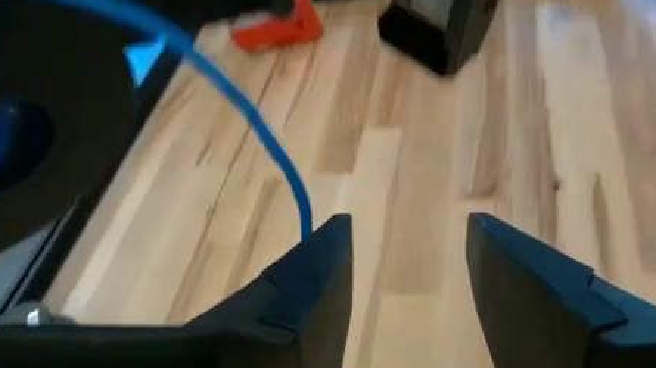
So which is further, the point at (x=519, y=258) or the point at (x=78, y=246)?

The point at (x=78, y=246)

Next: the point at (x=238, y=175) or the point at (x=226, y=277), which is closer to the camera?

The point at (x=226, y=277)

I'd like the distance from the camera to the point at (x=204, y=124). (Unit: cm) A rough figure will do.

54 cm

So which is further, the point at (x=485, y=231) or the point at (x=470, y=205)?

The point at (x=470, y=205)

